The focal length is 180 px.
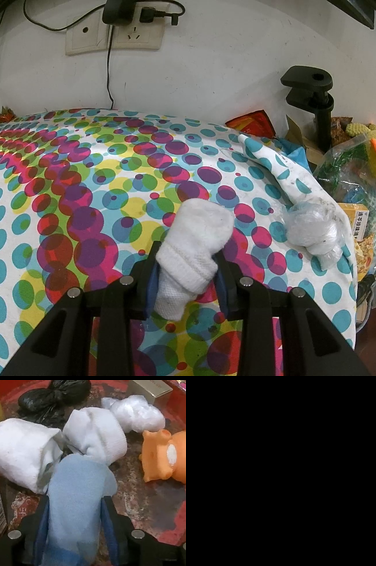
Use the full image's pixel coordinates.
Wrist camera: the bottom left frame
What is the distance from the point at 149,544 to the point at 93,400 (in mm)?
205

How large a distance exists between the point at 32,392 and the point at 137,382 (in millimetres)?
127

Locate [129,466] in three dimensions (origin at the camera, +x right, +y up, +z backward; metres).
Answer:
(0.038, 0.007, -0.184)

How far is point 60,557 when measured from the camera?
101 millimetres

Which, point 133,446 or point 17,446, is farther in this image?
point 133,446

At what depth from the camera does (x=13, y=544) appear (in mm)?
69

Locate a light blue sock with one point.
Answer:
(76, 485)

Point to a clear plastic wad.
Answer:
[136, 416]

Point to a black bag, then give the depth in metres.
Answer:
(56, 396), 0.195 metres

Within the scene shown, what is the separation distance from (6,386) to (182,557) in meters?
0.271

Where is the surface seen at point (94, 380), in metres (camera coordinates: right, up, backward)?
(0.005, 0.146, -0.251)

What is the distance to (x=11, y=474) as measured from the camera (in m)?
0.133

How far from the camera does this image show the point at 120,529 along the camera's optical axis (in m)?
0.087

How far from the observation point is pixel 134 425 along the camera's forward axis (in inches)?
6.95

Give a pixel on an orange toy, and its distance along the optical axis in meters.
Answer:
(173, 456), 0.148 meters

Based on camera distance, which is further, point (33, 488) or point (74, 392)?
point (74, 392)

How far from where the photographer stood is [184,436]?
0.509 feet

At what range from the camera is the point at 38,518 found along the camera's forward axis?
9.2cm

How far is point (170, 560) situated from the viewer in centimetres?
7.0

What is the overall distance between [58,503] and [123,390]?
212 mm
